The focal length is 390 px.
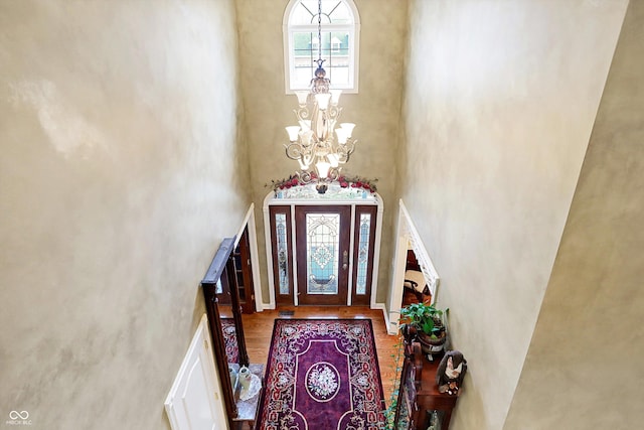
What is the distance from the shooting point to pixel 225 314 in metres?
4.47

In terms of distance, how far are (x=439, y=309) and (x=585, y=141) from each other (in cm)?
239

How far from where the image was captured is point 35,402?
4.99ft

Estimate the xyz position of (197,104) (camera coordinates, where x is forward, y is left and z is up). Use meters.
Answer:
(3.42, 1.09, 0.97)

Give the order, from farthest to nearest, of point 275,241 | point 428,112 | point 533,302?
point 275,241 > point 428,112 > point 533,302

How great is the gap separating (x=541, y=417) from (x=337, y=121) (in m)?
4.15

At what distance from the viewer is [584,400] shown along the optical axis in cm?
223

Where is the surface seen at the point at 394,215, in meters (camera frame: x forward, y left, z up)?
(5.84, -1.10, 0.00)

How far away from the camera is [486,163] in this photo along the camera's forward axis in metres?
2.49

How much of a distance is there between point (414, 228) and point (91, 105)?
142 inches

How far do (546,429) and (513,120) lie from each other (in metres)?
1.81

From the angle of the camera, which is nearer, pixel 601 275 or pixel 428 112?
pixel 601 275

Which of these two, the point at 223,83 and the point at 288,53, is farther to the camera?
the point at 288,53

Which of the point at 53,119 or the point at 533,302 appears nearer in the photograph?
the point at 53,119

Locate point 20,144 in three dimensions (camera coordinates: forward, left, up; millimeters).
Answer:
(1460, 1134, 265)

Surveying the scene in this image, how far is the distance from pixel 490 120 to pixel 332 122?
1441mm

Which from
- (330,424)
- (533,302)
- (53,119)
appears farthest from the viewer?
(330,424)

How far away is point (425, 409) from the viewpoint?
2975 millimetres

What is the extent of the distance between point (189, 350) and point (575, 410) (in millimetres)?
2696

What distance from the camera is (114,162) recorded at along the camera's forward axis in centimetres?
205

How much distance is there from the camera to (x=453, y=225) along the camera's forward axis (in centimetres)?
316

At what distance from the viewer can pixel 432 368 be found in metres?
3.12

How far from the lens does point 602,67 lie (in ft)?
4.71
